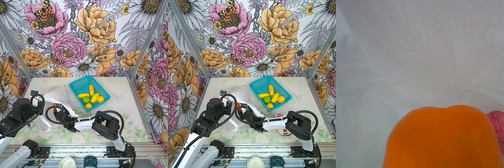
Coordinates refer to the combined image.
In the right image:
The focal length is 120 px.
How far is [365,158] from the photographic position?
0.799ft

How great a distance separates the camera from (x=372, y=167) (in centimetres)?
22.6

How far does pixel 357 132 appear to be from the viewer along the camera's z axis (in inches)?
11.62

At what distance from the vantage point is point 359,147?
265mm

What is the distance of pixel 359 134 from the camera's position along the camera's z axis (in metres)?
0.29

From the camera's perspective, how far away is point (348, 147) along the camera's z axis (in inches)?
10.66
